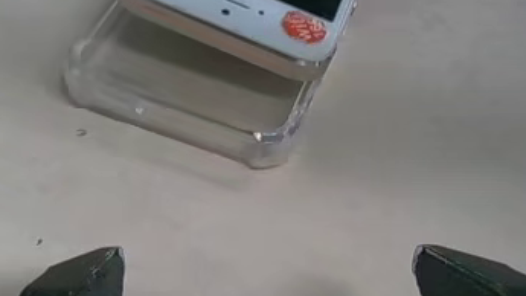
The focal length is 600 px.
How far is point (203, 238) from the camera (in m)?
0.131
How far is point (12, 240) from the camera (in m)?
0.127
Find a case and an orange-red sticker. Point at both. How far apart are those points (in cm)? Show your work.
Case: at (139, 74), depth ≈ 15.4 cm
Orange-red sticker: at (301, 25), depth ≈ 14.3 cm
Offset in the image plane ≈ 4.1 cm
Depth offset = 15.4 − 14.3 = 1.1 cm
Distance = √(offset in the image plane² + depth offset²) = √(4.1² + 1.1²) = 4.2 cm
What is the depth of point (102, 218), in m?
0.132
